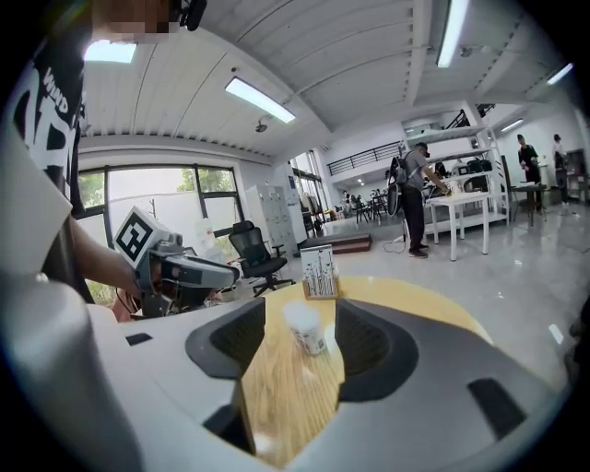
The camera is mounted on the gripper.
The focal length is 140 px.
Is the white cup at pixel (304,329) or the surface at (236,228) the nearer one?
the white cup at pixel (304,329)
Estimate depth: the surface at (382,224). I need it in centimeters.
319 cm
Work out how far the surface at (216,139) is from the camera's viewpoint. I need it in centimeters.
225 cm
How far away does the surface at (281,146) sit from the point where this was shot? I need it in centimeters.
334 cm
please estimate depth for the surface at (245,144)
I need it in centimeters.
279 cm
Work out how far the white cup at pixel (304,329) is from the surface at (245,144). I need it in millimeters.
3619 mm
